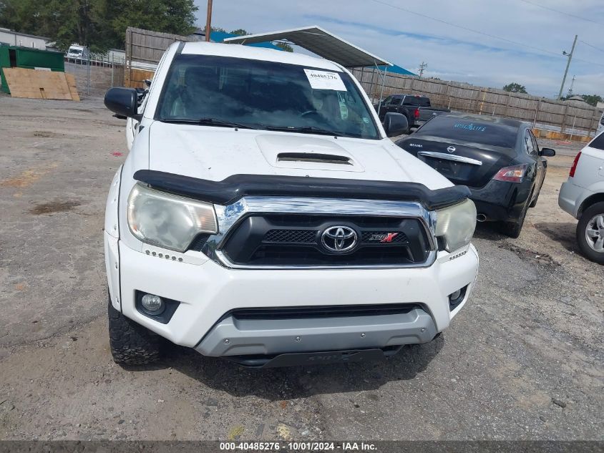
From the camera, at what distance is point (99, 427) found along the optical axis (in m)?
2.39

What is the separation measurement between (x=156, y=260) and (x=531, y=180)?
5.25m

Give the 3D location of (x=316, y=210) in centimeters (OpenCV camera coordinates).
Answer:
(7, -8, 225)

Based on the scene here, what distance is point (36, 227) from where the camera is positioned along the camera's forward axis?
492cm

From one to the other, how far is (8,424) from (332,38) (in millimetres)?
13904

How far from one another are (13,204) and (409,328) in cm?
504

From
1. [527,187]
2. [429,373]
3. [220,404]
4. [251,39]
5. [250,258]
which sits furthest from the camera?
[251,39]

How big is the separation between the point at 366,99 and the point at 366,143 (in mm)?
856

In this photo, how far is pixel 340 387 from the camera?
9.57ft

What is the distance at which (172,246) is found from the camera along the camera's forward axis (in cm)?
221

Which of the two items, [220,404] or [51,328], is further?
[51,328]

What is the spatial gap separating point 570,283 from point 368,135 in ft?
9.98

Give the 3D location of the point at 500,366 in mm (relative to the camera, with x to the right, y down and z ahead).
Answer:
(1376, 967, 3347)

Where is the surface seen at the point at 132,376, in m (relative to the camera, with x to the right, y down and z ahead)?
(-0.98, 0.87, 2.80)

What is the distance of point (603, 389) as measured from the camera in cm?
319

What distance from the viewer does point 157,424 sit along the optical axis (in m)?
2.45

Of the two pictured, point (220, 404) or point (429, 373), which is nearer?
point (220, 404)

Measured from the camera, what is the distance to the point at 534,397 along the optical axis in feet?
9.90

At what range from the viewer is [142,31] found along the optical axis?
69.9 ft

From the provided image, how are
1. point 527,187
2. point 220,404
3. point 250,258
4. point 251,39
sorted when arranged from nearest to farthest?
point 250,258 < point 220,404 < point 527,187 < point 251,39

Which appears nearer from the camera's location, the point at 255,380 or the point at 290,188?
the point at 290,188

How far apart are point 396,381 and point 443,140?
13.4ft

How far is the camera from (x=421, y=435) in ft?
8.43
